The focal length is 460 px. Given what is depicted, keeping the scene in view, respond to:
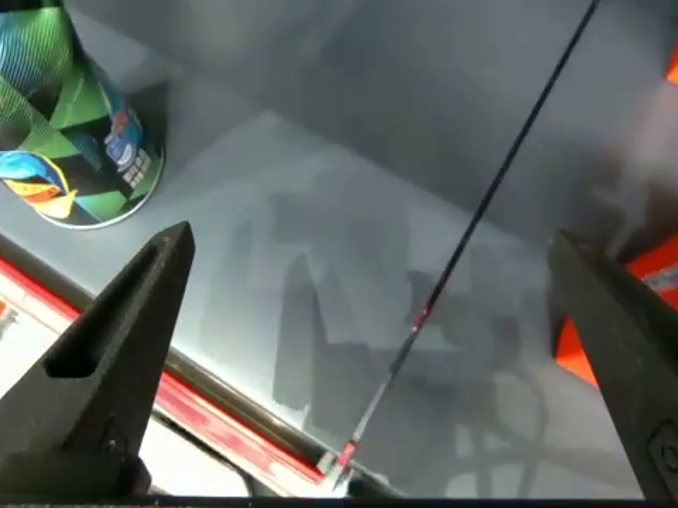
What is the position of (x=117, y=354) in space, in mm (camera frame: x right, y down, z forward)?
(-37, 17, 79)

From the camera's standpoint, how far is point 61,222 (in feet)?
0.727

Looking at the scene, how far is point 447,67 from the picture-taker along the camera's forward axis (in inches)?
10.56

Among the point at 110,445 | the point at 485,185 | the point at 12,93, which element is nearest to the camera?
the point at 110,445

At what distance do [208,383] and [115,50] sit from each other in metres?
0.202

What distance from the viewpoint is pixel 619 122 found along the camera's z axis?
257 mm

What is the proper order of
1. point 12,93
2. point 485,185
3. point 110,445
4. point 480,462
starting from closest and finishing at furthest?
point 110,445 → point 12,93 → point 480,462 → point 485,185

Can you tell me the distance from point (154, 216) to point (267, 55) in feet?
0.379

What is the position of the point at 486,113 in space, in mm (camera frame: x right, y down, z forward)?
(82, -78, 257)

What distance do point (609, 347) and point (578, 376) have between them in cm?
12.9

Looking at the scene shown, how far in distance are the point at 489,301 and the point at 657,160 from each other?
5.03 inches

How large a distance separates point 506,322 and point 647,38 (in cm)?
20.5

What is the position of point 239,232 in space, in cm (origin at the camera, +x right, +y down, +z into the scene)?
(-4.9, -1.1, 23.0)

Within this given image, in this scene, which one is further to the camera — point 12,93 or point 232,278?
point 232,278

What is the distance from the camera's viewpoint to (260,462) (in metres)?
0.199

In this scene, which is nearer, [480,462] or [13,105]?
[13,105]

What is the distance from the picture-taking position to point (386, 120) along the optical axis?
0.254m

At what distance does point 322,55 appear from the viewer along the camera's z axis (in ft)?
0.885

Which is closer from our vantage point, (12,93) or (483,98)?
(12,93)

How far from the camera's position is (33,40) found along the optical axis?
149 mm

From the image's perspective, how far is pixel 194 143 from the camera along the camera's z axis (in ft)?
0.815

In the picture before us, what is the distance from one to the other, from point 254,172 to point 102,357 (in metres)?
0.170

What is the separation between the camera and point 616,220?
0.769 feet
